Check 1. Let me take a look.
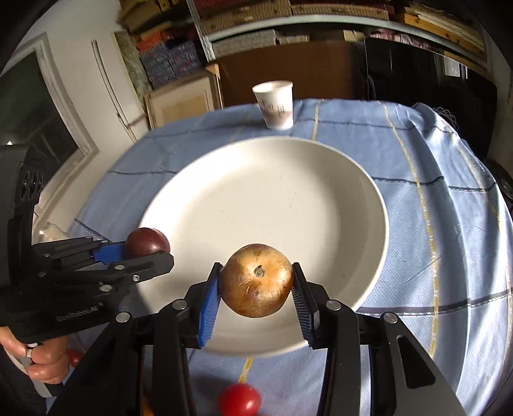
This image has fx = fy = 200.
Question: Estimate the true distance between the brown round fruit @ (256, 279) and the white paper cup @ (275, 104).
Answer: 30.8 centimetres

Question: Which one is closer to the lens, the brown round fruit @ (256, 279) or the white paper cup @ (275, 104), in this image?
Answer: The brown round fruit

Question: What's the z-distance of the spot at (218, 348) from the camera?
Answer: 10.4 centimetres

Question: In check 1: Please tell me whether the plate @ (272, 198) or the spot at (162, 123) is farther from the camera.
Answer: The spot at (162, 123)

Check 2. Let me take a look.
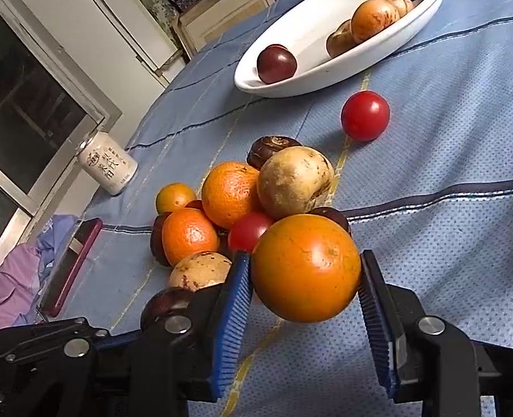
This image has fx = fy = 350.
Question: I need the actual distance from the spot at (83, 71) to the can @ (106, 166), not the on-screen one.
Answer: 118.7 centimetres

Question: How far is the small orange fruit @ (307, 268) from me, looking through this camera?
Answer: 10.3 centimetres

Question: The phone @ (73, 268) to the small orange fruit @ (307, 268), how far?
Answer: 43.1 centimetres

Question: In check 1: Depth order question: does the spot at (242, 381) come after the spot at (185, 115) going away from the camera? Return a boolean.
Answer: False

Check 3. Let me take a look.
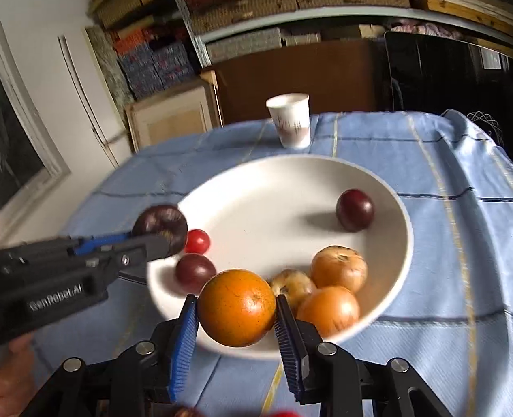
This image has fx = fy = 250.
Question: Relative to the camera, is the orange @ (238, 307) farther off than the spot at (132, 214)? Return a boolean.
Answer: False

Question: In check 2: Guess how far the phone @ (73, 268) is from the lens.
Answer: 43.2 centimetres

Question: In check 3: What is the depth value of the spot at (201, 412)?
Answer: 12.5 centimetres

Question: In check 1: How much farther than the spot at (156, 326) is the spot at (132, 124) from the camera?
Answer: 114.0 centimetres

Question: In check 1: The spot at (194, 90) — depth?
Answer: 107.5 centimetres

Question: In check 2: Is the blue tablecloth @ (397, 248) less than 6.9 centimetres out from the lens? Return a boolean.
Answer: False

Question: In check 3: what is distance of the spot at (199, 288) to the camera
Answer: 20.2 centimetres

